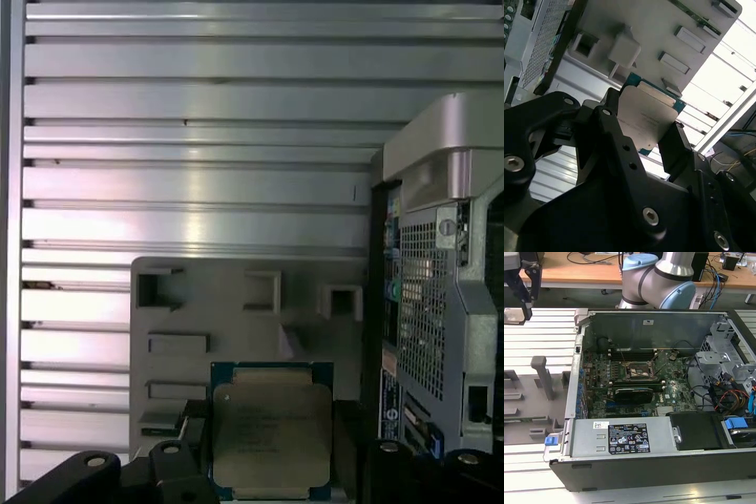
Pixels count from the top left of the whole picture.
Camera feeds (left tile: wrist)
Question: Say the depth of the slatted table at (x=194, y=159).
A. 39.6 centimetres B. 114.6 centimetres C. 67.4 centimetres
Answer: A

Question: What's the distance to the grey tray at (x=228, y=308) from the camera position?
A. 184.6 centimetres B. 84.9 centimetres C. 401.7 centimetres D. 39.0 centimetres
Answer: D

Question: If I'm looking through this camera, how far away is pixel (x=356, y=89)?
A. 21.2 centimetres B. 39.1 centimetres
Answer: B

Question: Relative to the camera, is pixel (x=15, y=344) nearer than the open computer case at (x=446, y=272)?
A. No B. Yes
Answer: A

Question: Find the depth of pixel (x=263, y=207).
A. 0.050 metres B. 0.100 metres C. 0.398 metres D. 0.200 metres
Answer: C

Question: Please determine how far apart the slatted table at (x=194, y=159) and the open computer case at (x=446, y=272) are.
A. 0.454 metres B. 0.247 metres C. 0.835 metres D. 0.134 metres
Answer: B

